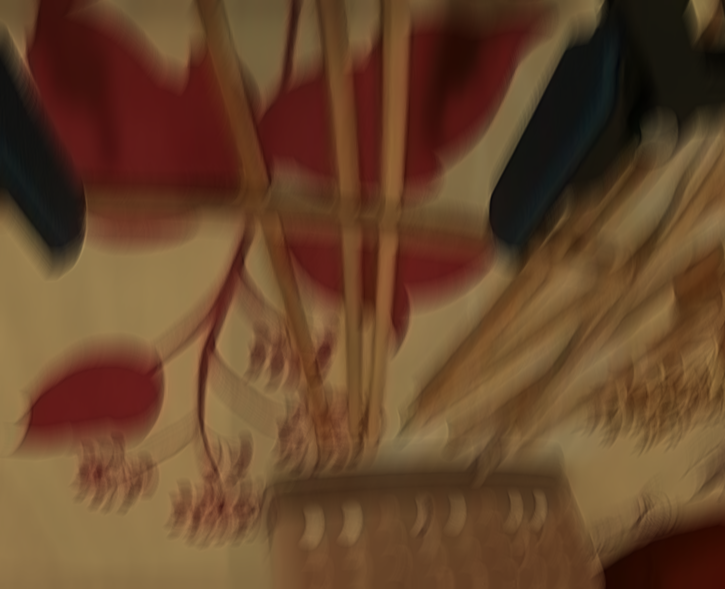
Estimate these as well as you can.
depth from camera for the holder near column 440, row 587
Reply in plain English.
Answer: Depth: 23.5 centimetres.
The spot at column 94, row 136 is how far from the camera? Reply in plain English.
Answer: It's 14.5 centimetres away.
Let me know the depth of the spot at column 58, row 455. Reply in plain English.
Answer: Depth: 23.0 centimetres.
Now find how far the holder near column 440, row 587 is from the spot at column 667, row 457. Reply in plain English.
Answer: 23.0 centimetres or so.
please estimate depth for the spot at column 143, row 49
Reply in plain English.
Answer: Around 13.4 centimetres.
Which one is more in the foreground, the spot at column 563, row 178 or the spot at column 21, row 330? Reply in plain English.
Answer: The spot at column 563, row 178, I think.
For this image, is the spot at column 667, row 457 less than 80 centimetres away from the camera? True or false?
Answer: true
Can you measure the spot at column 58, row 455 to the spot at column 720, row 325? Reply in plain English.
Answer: Best guess: 35.4 centimetres.
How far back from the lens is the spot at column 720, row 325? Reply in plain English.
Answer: Estimated at 26.6 centimetres.
